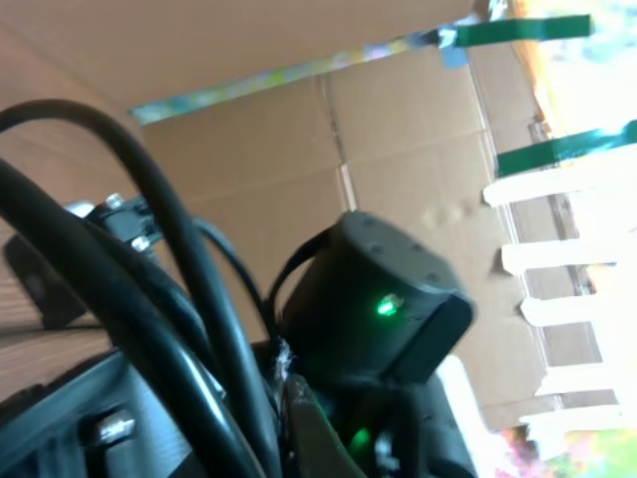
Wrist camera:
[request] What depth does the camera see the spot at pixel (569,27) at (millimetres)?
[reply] around 917 millimeters
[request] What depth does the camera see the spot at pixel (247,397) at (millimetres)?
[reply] around 81 millimeters
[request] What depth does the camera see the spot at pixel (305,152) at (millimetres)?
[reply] around 954 millimeters
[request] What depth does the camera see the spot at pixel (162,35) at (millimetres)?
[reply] around 713 millimeters
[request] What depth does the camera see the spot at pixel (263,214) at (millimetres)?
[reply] around 953 millimeters
